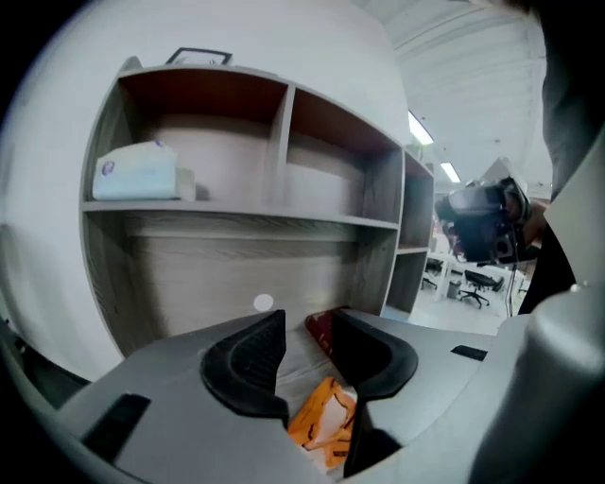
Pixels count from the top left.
Between pixel <432, 254> and pixel <349, 129>, the greater distance from the camera belongs to pixel <432, 254>.
Pixel <287, 348> and pixel <349, 129> sit about 22 inches from each other.
The distance from pixel <307, 320> to pixel <292, 358> is 5 inches.
The depth offset of pixel <332, 197> relative to pixel <389, 321> is 12 inches.
